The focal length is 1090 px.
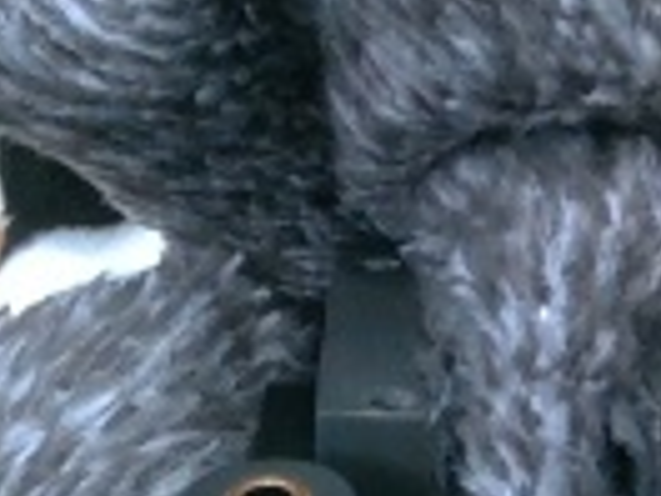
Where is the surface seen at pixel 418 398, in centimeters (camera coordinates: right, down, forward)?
(0.6, 1.1, 7.7)

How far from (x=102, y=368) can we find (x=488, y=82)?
0.04m

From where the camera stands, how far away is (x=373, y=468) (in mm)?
75

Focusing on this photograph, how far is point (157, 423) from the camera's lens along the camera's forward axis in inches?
3.72

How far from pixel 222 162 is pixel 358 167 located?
0.040 feet

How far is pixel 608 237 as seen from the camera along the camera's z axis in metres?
0.08

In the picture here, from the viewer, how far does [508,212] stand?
8.1 cm

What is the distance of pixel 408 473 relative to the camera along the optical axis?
0.247 ft

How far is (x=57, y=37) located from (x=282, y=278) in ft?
0.10

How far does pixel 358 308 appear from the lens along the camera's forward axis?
0.09m

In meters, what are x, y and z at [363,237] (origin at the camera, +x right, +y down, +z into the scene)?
(0.003, -0.001, 0.095)

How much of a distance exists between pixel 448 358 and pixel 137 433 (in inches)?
1.14

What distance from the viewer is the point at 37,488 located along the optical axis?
0.09 meters

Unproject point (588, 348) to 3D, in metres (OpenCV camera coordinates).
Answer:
(0.019, 0.007, 0.078)

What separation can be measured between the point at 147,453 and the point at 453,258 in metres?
0.03

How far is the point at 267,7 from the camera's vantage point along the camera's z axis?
0.282ft

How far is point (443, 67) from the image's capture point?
8.1cm
